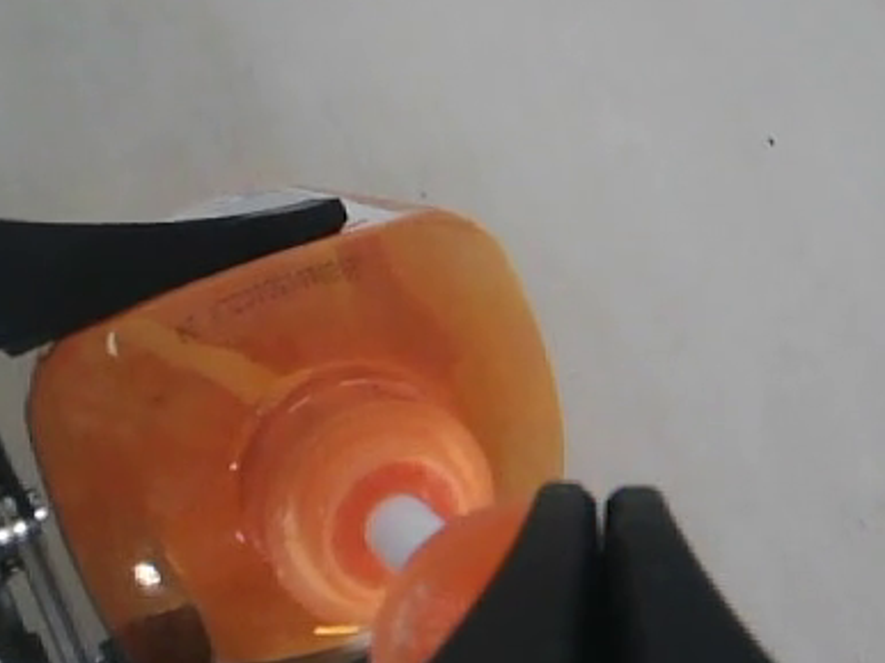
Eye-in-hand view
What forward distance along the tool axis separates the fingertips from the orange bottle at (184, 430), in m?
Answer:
0.055 m
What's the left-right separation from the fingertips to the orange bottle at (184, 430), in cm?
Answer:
left: 6.4 cm
